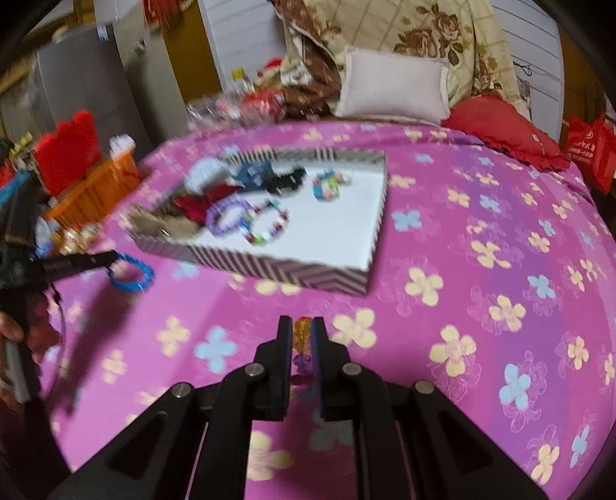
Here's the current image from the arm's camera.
Q1. How far back from the lens is pixel (112, 366)?
A1. 17.9 cm.

Q2. Length of the straight line joining pixel (378, 165) and pixel (213, 73)?
A2. 124.4 cm.

Q3. How far into the scene is pixel (484, 239), counting from the camera?
A3. 20.6 cm.

Q4. I need to know which of pixel (419, 140) and pixel (315, 331) is farther from the camera.
A4. Pixel (419, 140).

Q5. How far are pixel (484, 239) and pixel (315, 331) from each other?
A5. 23.5 cm.

Q6. Length of the straight line joining pixel (198, 89) and pixel (112, 366)?
A6. 147.9 cm.

Q7. How far off is pixel (213, 73) from whoever took this picture?
A7. 92.8 cm.

